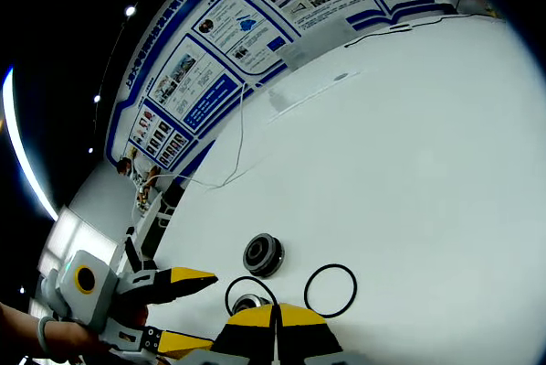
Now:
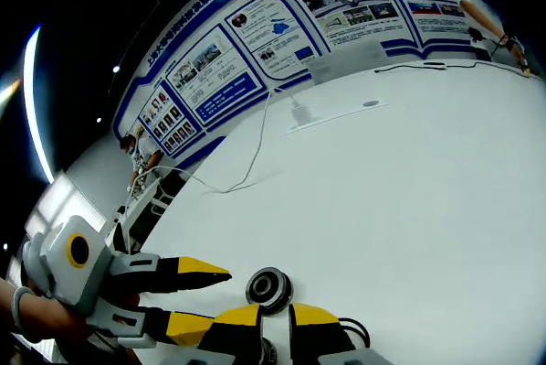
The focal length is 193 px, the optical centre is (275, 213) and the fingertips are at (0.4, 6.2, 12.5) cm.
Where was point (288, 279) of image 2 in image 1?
[278, 242]
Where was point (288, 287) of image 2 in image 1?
[279, 247]
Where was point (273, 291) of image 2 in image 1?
[265, 252]
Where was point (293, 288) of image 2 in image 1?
[284, 249]
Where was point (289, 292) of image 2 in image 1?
[280, 251]
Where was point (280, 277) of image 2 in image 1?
[271, 240]
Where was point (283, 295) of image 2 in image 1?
[274, 253]
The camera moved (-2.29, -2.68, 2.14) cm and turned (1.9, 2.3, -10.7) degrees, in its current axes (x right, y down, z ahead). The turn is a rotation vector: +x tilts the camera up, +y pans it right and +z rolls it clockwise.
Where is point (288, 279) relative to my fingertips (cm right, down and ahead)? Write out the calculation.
Match in image 1: (278, 242)
Lens distortion: too large to triangulate
Depth by eye: about 16.9 cm
Right of the camera: about 1.1 cm
Down from the camera: about 6.0 cm
Offset = (right, down, depth) - fingertips = (1.1, 6.0, 16.9) - (0.4, 6.2, 12.5) = (0.7, -0.2, 4.4) cm
Between the fingers? no
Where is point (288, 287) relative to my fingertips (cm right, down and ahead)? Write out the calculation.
Match in image 1: (279, 247)
Lens distortion: too large to triangulate
Depth by eye: about 16.3 cm
Right of the camera: about 1.2 cm
Down from the camera: about 6.6 cm
Offset = (right, down, depth) - fingertips = (1.2, 6.6, 16.3) - (0.4, 6.2, 12.5) = (0.8, 0.4, 3.8) cm
Between the fingers? no
